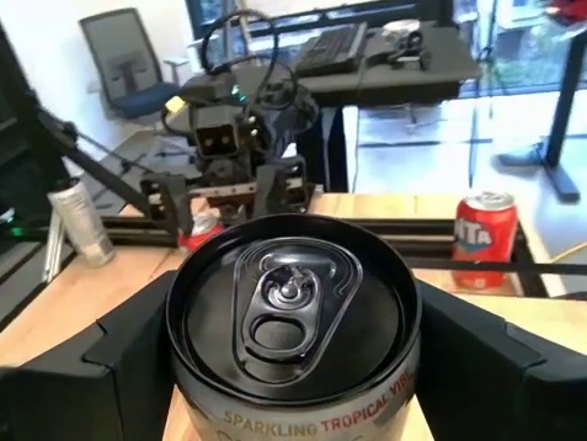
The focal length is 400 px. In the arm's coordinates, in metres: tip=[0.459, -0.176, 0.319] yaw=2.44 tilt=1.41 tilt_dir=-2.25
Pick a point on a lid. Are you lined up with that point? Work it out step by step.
Lid: at (293, 323)
Going straight down, the gripper lands at: (297, 286)
Gap right in the picture ≈ -0.001 m
Gap up in the picture ≈ -0.023 m
Picture right, in the arm's axes = (cos(yaw), sin(yaw)) = (cos(2.44), sin(2.44)) = (-0.764, 0.645)
Picture up, in the arm's axes = (-sin(yaw), cos(yaw)) = (-0.645, -0.764)
Move = gap right * picture right + gap up * picture up = -0.001 * (-0.764, 0.645) + (-0.023) * (-0.645, -0.764) = (0.016, 0.017) m
Target = tip + move = (0.459, -0.176) + (0.016, 0.017) = (0.475, -0.159) m
Length of the move = sqrt(0.016^2 + 0.017^2) = 0.023 m
Lined up (within 0.02 m)? 0.023 >= 0.02, so no
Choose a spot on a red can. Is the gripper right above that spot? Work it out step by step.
Red can: at (485, 229)
Going straight down, the gripper lands at: (297, 286)
Gap right in the picture ≈ 0.226 m
Gap up in the picture ≈ 0.305 m
Picture right, in the arm's axes = (cos(yaw), sin(yaw)) = (cos(2.44), sin(2.44)) = (-0.764, 0.645)
Picture up, in the arm's axes = (-sin(yaw), cos(yaw)) = (-0.645, -0.764)
Move = gap right * picture right + gap up * picture up = 0.226 * (-0.764, 0.645) + 0.305 * (-0.645, -0.764) = (-0.369, -0.087) m
Target = tip + move = (0.459, -0.176) + (-0.369, -0.087) = (0.090, -0.263) m
Length of the move = sqrt((-0.369)^2 + (-0.087)^2) = 0.379 m
Lined up (within 0.02 m)? 0.379 >= 0.02, so no
